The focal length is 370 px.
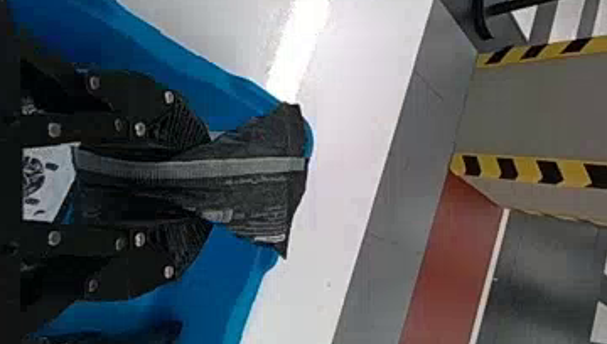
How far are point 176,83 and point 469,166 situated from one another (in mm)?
1892

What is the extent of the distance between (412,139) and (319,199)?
1.444 m

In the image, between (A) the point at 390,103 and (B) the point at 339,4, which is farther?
(A) the point at 390,103

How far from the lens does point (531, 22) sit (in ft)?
8.118

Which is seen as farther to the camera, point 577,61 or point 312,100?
point 577,61

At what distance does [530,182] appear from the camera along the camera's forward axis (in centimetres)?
167.3

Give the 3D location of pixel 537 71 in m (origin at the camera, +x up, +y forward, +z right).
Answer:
(0.505, 1.761, 1.172)

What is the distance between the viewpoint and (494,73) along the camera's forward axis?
1936mm

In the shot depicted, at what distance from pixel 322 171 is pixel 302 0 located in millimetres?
174

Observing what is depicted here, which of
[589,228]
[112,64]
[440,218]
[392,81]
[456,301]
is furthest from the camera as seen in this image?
[589,228]

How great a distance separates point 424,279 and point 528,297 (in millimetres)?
1762

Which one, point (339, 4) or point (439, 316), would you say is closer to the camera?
point (339, 4)

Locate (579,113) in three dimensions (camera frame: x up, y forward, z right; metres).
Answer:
(0.261, 1.545, 1.229)

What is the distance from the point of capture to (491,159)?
1782 mm

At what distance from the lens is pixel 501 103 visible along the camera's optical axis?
184.1 cm

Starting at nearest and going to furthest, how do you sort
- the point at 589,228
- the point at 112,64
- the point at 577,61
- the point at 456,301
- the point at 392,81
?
the point at 112,64, the point at 392,81, the point at 577,61, the point at 456,301, the point at 589,228

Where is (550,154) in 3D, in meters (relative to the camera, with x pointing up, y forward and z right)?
(0.081, 1.576, 1.118)

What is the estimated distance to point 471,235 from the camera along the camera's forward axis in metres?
2.246

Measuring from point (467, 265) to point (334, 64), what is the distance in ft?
7.310

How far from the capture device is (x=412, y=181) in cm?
177.8

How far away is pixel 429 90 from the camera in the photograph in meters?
1.790

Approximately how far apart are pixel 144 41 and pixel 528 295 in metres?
3.651

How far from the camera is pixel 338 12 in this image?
0.397 meters
